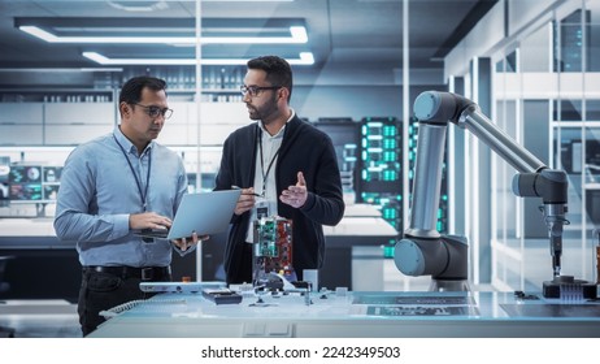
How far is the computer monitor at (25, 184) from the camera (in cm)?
631.6
